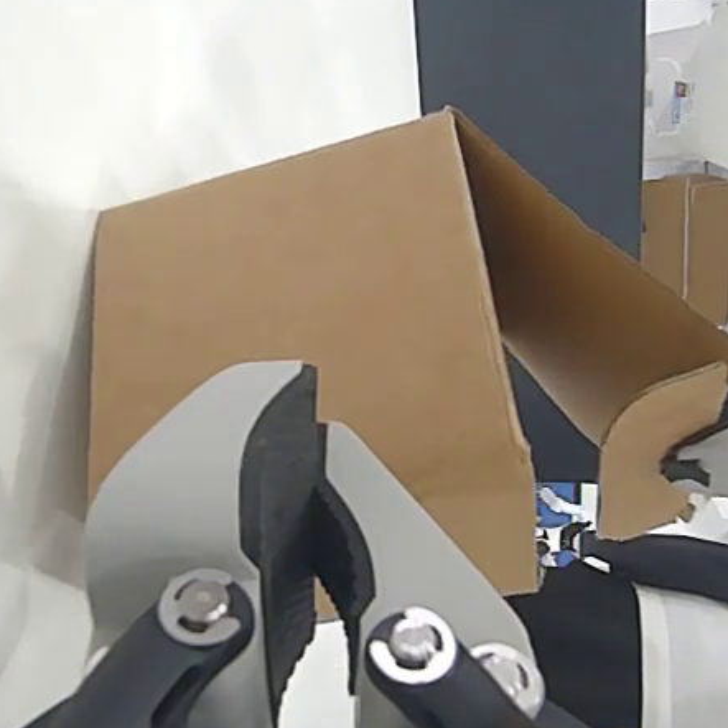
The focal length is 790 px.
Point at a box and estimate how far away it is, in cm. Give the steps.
Pixel: (389, 262)
Opposite edges: (94, 259), (718, 407)
Size in the image = sqrt((718 - 94)**2 + (407 - 259)**2) = 641 px
Physical size ~ 13.0 cm
Depth = focal length * physical size / size in the image = 790 * 13.0 / 641 = 16.0 cm
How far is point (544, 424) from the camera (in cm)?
120.3
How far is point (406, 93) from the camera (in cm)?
54.3
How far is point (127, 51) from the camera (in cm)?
19.3
